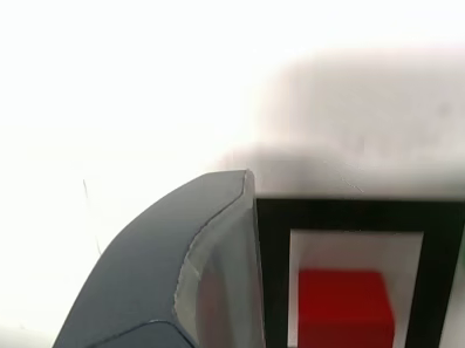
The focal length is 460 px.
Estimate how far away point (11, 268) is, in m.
0.242
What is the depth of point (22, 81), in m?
0.197
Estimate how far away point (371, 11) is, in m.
0.173
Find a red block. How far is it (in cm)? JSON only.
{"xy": [347, 319], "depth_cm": 19.1}
